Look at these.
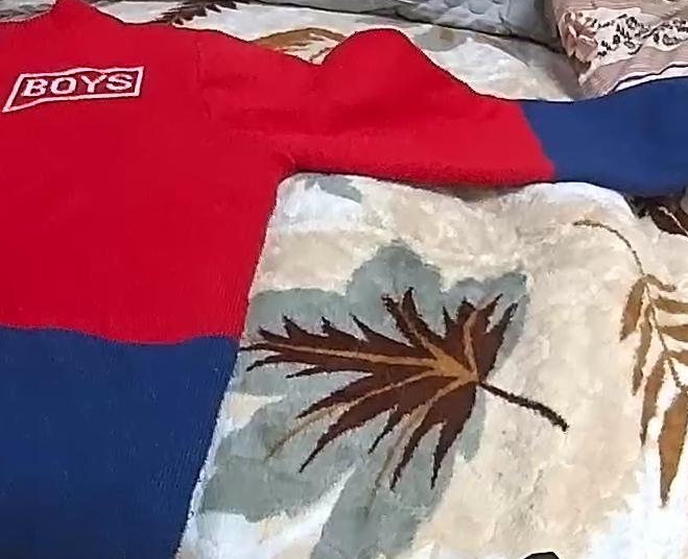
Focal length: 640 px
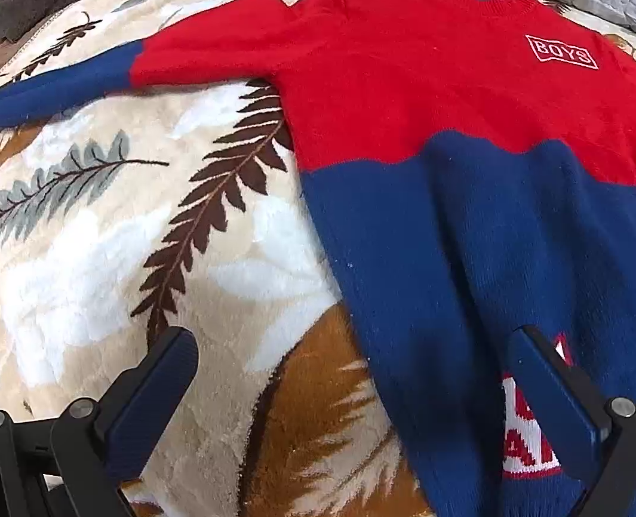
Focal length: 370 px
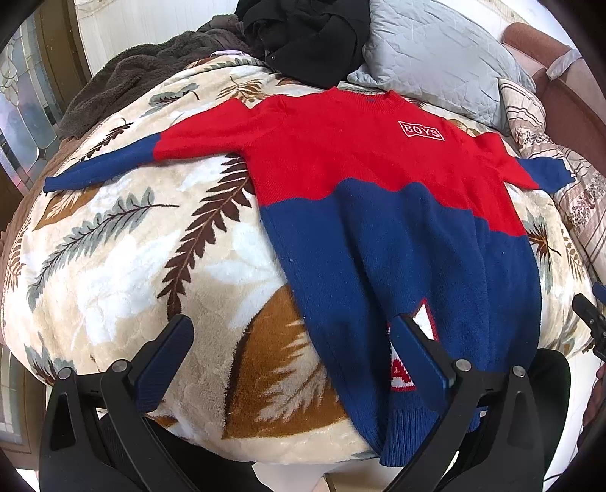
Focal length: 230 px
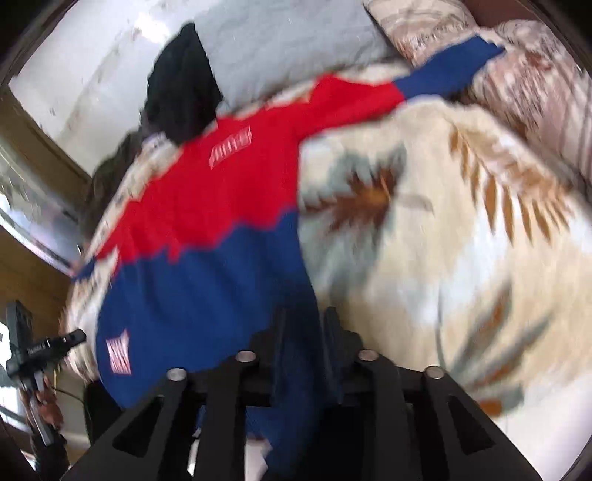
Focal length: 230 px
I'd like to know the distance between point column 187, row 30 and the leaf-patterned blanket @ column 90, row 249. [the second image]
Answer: 8.3 inches
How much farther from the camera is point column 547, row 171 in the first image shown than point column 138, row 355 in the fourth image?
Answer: 5.0 inches
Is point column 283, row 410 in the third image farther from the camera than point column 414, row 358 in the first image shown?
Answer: No
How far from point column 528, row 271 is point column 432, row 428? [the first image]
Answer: 4.2 inches
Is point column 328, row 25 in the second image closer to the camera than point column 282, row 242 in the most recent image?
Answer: No
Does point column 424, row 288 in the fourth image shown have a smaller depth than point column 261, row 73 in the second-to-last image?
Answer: Yes
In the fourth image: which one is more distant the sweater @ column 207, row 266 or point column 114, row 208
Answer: Point column 114, row 208
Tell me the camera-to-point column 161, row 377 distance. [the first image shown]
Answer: 8.4 inches
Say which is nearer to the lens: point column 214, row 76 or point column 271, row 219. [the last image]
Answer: Point column 271, row 219
